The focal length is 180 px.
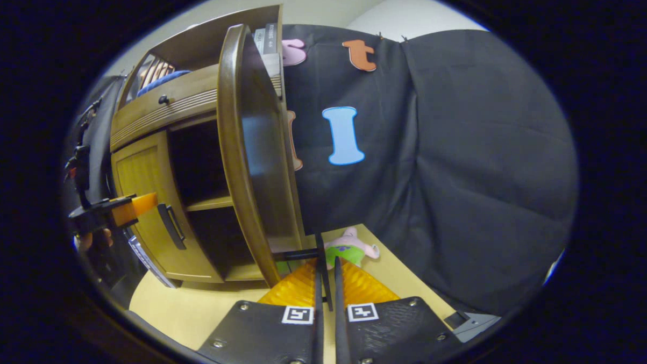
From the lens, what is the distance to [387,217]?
36.38 inches

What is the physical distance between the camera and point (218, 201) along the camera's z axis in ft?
1.09

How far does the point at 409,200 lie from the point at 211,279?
1.07 metres

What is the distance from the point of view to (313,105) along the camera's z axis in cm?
67.7

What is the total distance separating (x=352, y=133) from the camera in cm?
74.0

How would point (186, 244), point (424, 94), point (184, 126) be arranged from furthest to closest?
point (424, 94), point (186, 244), point (184, 126)

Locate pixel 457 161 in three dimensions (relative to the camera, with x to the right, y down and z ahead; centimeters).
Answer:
(63.8, -12.1, 62.9)

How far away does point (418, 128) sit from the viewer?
810 millimetres

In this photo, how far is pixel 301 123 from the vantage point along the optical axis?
0.68 meters

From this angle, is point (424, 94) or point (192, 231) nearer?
point (192, 231)

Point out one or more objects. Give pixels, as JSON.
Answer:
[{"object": "wooden floor", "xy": [192, 307]}]

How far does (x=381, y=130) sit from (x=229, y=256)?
2.978 feet

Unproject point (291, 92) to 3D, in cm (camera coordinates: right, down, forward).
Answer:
(-13.9, -44.5, 64.2)

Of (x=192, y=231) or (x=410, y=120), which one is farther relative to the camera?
(x=410, y=120)

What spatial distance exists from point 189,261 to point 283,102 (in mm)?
543

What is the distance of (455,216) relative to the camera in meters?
0.68

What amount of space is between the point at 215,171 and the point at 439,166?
3.373 feet

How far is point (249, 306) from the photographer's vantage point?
6.0cm
